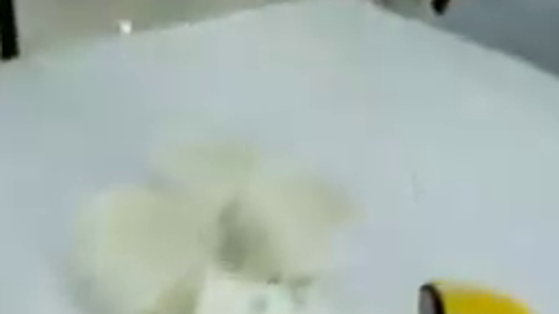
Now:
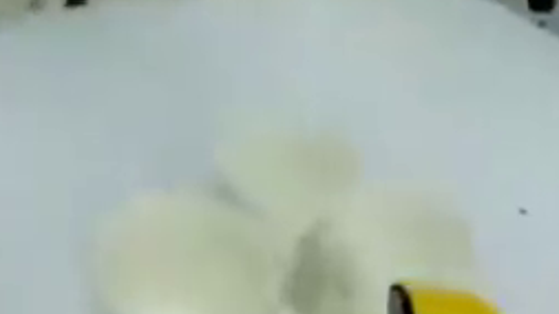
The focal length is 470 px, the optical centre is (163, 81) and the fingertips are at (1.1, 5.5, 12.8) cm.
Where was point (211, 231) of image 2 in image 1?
[157, 234]
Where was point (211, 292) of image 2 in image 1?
[163, 287]
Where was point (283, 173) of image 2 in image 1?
[215, 180]
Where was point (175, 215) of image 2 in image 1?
[127, 224]
